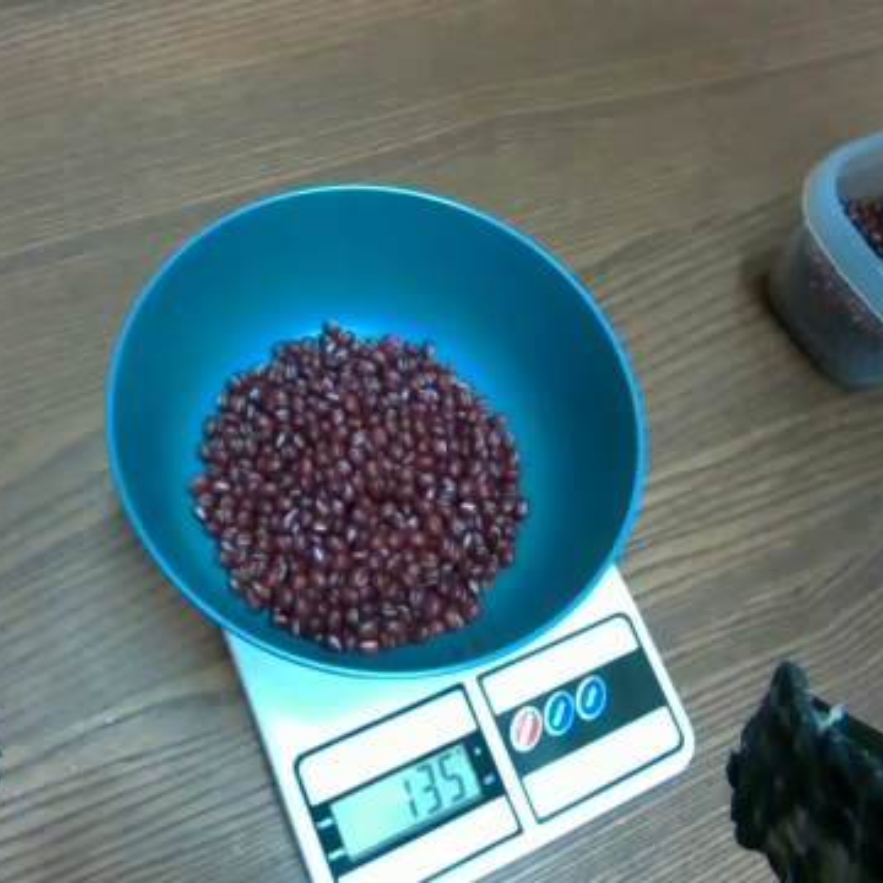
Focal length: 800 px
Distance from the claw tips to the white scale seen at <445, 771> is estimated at 21 cm.
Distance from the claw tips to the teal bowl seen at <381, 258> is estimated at 23 cm.
